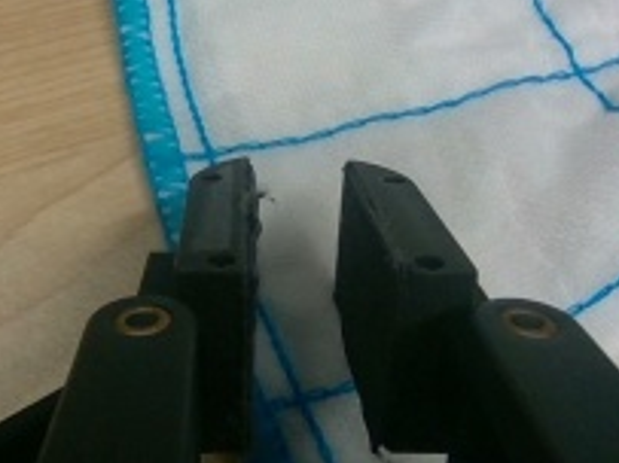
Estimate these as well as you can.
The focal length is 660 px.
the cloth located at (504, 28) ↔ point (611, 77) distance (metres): 0.024
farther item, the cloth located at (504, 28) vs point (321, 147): cloth located at (504, 28)
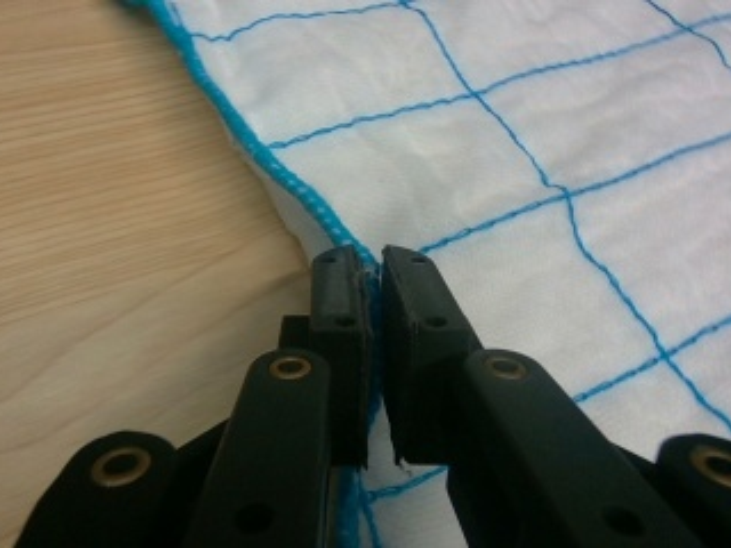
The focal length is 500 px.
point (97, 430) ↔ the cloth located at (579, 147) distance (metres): 0.148
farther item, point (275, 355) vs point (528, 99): point (528, 99)
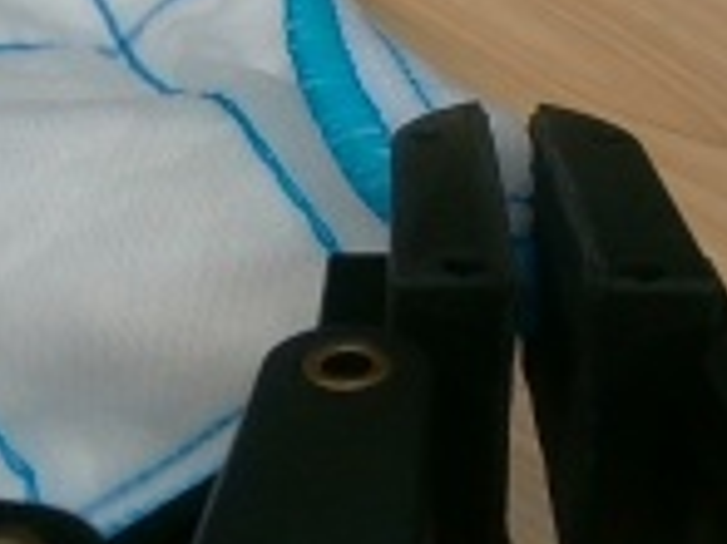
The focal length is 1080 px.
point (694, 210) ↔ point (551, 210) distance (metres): 0.133
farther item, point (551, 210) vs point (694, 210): point (694, 210)
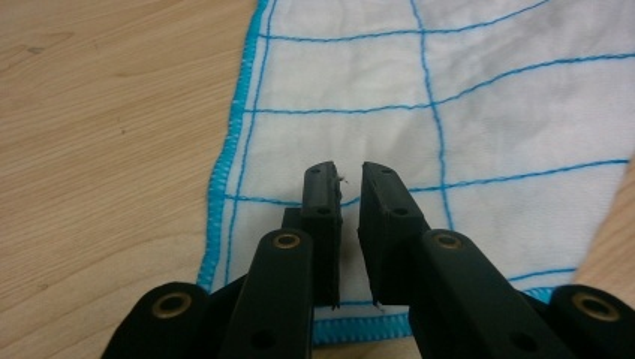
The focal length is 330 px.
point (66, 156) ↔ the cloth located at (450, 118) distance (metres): 0.174
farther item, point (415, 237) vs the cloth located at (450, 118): cloth located at (450, 118)
